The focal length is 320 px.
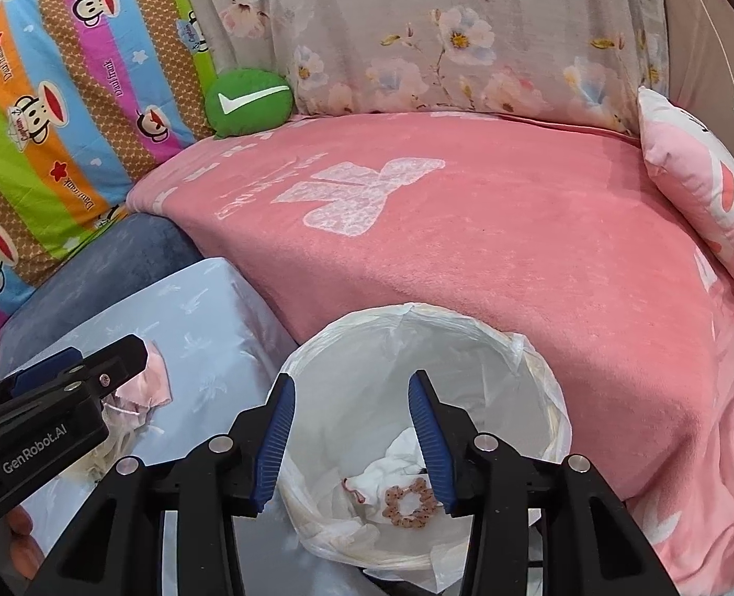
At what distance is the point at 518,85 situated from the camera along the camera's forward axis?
2.037 ft

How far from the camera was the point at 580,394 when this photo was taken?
0.251 m

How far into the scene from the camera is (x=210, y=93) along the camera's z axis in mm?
973

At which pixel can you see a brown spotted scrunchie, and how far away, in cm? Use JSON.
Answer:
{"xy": [408, 502], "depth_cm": 36.8}

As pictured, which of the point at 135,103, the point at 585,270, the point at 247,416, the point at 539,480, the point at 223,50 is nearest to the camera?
the point at 539,480

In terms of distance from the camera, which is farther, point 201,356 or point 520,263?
point 201,356

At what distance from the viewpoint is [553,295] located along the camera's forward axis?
279 millimetres

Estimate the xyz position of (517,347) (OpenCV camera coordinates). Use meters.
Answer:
(0.136, 0.044, 0.268)

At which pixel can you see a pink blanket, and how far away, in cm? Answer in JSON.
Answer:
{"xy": [480, 235], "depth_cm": 36.6}

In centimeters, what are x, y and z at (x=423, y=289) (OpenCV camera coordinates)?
(5.8, -0.9, 32.7)

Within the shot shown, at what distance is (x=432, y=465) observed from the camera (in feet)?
0.277

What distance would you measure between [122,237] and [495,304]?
3.187 feet

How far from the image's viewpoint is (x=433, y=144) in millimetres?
605

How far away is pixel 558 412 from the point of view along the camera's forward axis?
0.702ft

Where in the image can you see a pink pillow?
[705,182]

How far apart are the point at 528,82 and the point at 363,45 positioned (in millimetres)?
487

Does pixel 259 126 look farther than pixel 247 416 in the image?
Yes

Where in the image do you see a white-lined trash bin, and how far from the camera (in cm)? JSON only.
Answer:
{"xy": [532, 366], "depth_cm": 25.4}

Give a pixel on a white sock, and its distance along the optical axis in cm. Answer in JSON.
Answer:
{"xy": [391, 468], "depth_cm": 41.0}

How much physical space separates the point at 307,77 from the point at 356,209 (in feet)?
2.746

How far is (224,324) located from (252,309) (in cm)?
8.9

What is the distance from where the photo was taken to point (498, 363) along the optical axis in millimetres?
293
